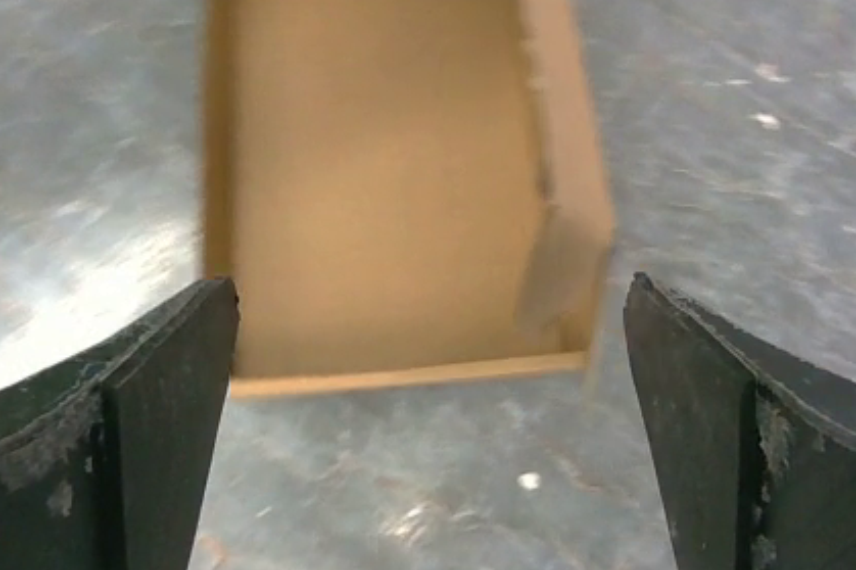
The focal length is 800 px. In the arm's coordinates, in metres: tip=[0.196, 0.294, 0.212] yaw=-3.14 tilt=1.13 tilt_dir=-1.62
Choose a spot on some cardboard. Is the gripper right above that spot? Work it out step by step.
Cardboard: at (409, 219)
Going straight down, the gripper lands at: (386, 353)
Offset right in the image ≈ 0.010 m
Offset up in the image ≈ 0.057 m
Image right, in the arm's axes = (cos(yaw), sin(yaw)) = (cos(-3.14), sin(-3.14)) = (-1.000, -0.002)
Image up, in the arm's axes = (-sin(yaw), cos(yaw)) = (0.002, -1.000)
Move = offset right × image right + offset up × image up = 0.010 × (-1.000, -0.002) + 0.057 × (0.002, -1.000) = (-0.010, -0.057) m
Goal = tip + move = (0.196, 0.294) + (-0.010, -0.057) = (0.186, 0.237) m
Distance to move = √((-0.010)² + (-0.057)²) = 0.058 m
Lined up (within 0.02 m)? 0.058 ≥ 0.02, so no
